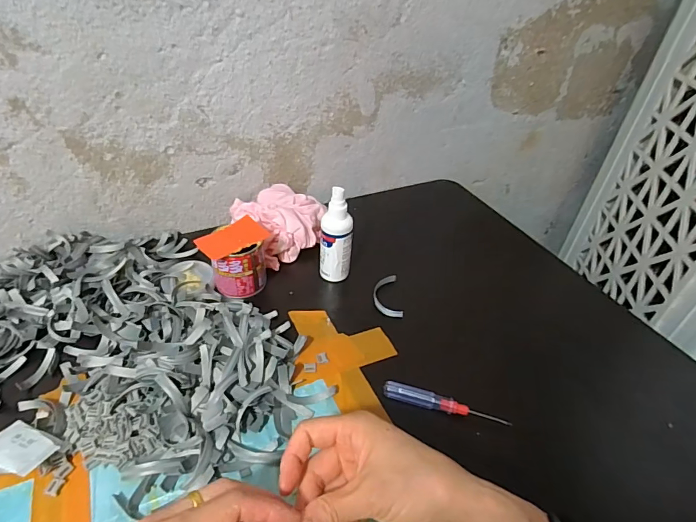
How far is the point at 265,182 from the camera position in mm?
629

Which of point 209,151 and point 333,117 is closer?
point 209,151

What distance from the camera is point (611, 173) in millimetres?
832

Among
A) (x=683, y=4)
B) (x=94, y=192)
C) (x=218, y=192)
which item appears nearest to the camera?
(x=94, y=192)

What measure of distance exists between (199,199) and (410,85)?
0.363 m

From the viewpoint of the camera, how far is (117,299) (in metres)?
0.473

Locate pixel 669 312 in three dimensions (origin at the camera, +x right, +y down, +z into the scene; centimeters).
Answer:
(47.5, 7.7, 65.1)

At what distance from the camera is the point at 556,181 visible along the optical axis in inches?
38.29

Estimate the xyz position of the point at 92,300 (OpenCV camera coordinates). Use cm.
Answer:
(-29.5, 4.5, 46.4)

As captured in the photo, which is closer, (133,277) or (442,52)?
(133,277)

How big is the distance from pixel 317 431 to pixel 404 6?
54.5 centimetres

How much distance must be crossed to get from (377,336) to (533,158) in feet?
2.017

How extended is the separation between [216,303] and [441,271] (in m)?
0.324

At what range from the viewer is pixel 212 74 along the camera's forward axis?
0.507m

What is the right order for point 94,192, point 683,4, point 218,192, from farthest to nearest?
point 683,4 > point 218,192 > point 94,192

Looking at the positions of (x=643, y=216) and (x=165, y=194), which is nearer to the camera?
(x=165, y=194)

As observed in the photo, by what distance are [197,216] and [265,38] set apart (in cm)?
26.1

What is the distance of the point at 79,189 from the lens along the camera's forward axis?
51.4 centimetres

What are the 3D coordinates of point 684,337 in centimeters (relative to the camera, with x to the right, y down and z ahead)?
(47.7, 11.0, 62.5)

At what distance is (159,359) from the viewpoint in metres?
0.404

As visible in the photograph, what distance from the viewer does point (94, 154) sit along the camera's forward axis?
498 mm

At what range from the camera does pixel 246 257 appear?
48.1 centimetres

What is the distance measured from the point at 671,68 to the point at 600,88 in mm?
147
